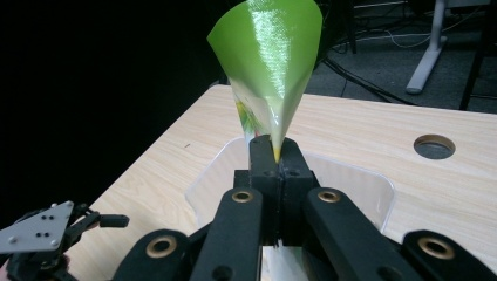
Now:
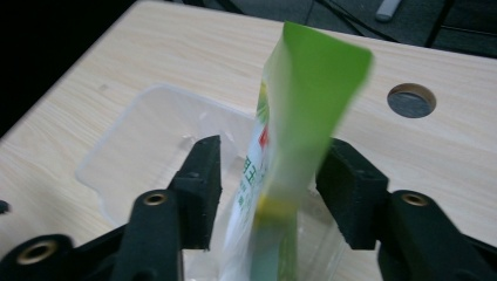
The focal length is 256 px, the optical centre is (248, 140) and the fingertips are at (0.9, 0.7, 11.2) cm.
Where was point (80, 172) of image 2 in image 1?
[188, 193]
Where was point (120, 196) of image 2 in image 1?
[208, 216]
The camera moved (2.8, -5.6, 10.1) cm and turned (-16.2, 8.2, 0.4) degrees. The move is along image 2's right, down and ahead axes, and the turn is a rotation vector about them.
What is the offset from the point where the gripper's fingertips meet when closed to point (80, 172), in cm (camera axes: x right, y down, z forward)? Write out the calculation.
In image 1: (188, 193)
Lens distortion: small
Without the rotation = (188, 193) rotated by (16.2, -8.2, -0.4) degrees = (149, 121)
Parallax in x = 149 − 80 = 69 px
Pixels from centre = 149 − 248 = -99 px
Depth = (focal length × move right − pixels from centre × move ahead) / parallax = (256 × 2.8 − (-99) × 10.1) / 69 = (716.8 − (-999.9)) / 69 = 1716.7 / 69 = 24.9 cm
Right of the camera ≈ -16.5 cm
Down from the camera ≈ 3.2 cm
From the fingertips = (right, down, depth) − fingertips = (-16.5, 3.2, 24.9) − (0.9, 0.7, 11.2) = (-17.4, 2.5, 13.7) cm
Is that point where the fingertips would close? no
